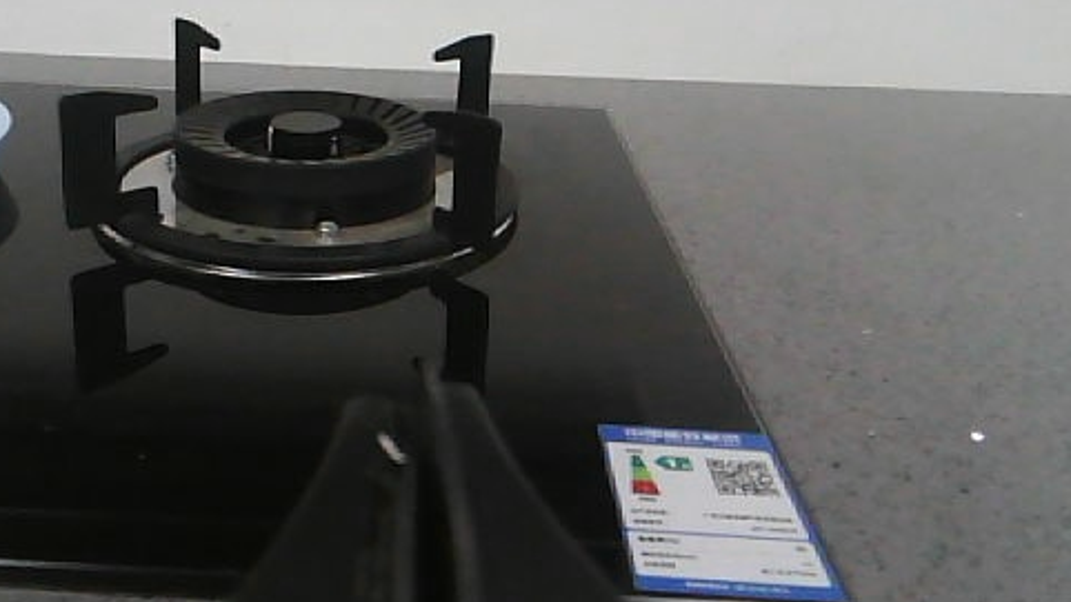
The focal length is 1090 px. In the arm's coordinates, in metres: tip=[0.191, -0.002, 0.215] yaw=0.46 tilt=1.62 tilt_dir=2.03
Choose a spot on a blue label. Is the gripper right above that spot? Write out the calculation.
Blue label: pixel (714, 516)
Spot straight below the gripper: below the image
Error right in the image ~ 0.075 m
Error up in the image ~ 0.128 m
Image right, in the arm's axes = (cos(yaw), sin(yaw)) = (cos(0.46), sin(0.46)) = (0.896, 0.444)
Image up, in the arm's axes = (-sin(yaw), cos(yaw)) = (-0.444, 0.896)
Move = error right * image right + error up * image up = 0.075 * (0.896, 0.444) + 0.128 * (-0.444, 0.896) = (0.010, 0.148) m
New position = tip + move = (0.191, -0.002) + (0.010, 0.148) = (0.201, 0.146) m
Distance to move = sqrt(0.010**2 + 0.148**2) = 0.148 m
Lined up (within 0.02 m)? 0.148 >= 0.02, so no
